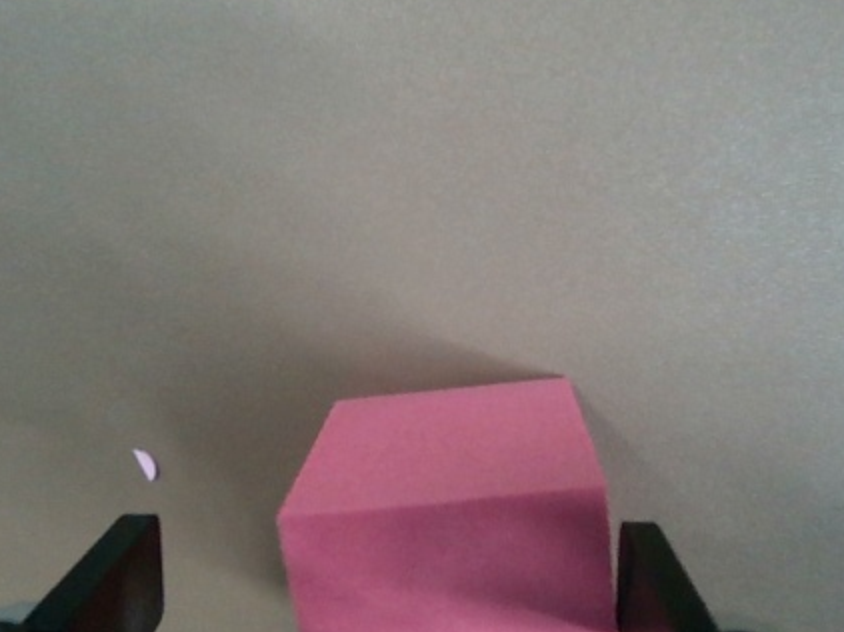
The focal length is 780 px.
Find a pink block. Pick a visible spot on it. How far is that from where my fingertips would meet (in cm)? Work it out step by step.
Where the fingertips would meet: pixel (391, 559), depth ≈ 16.4 cm
Pink block: pixel (445, 539), depth ≈ 13.4 cm
Ahead = object depth - fingertip depth = 13.4 - 16.4 = -3.0 cm
Right of the fingertips ≈ 1.1 cm
Down from the fingertips ≈ -1.5 cm
Total distance = √(ahead² + right² + down²) = √((-3.0)² + 1.1² + (-1.5)²) = 3.5 cm
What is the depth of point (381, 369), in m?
0.19
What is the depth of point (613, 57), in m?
0.18
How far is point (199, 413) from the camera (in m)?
0.20
